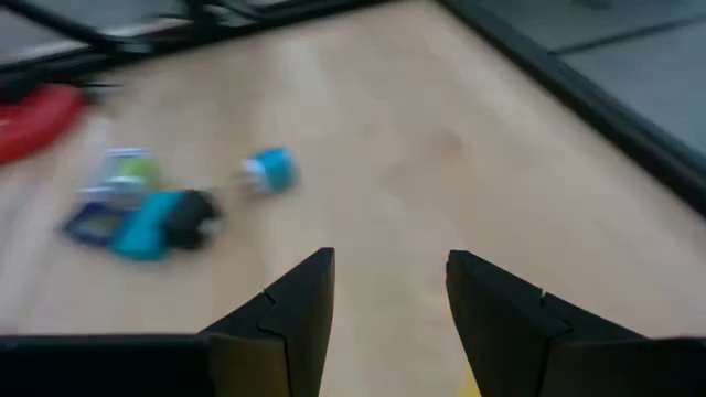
how far is the hand from the small black charger block @ (x=190, y=222) at the finger tips
[a] 31.4 cm
[b] 20.7 cm
[c] 13.6 cm
=> [b] 20.7 cm
